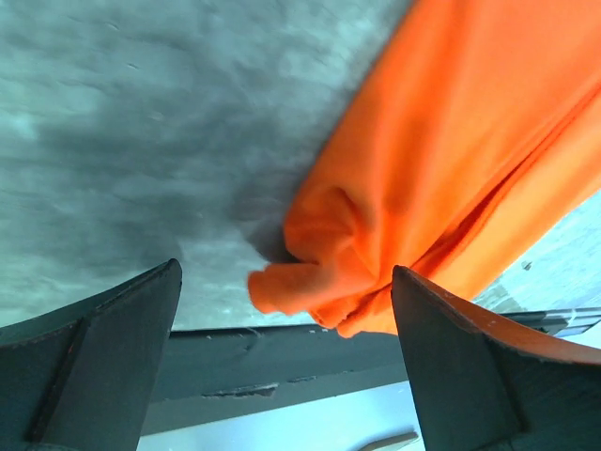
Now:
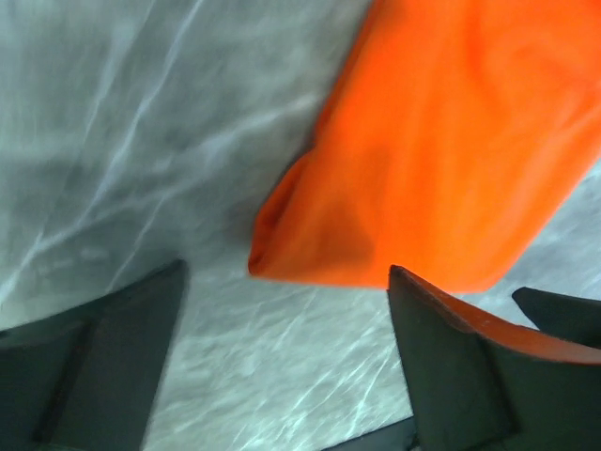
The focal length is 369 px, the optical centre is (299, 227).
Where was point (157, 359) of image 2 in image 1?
on the gripper
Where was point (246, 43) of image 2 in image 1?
out of view
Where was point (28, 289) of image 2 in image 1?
out of view
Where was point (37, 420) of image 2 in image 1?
on the gripper
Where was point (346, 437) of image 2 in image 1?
hidden
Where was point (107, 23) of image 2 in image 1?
out of view
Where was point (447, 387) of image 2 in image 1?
on the gripper
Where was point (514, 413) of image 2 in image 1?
on the gripper
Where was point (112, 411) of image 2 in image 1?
on the gripper
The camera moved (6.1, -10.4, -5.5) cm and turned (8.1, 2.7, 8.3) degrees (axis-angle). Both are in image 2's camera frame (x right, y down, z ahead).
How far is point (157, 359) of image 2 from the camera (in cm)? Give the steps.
Match in image 1: it moves with the camera, so can't triangulate
Estimated depth ≈ 12.3 cm
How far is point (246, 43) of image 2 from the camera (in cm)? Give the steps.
Match in image 1: out of view, so can't triangulate
Estimated depth ≈ 11.5 cm
